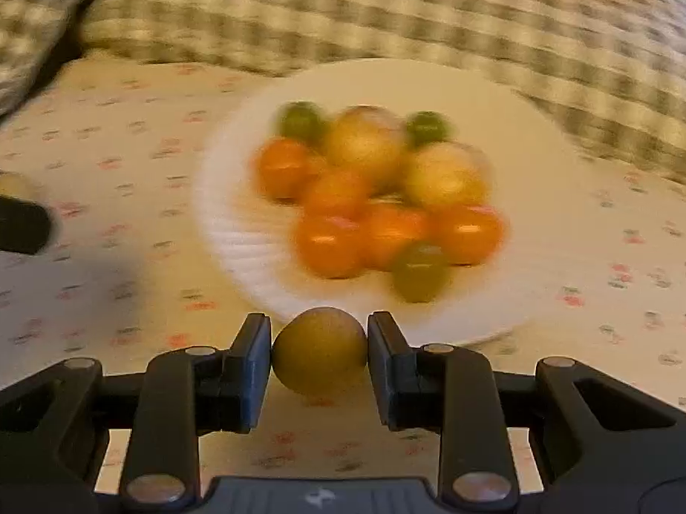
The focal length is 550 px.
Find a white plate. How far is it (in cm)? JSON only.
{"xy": [538, 192], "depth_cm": 29.3}
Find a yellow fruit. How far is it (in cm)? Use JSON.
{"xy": [320, 352], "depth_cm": 13.7}
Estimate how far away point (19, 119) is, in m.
0.402
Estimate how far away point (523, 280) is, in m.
0.250
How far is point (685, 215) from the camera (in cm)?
31.7
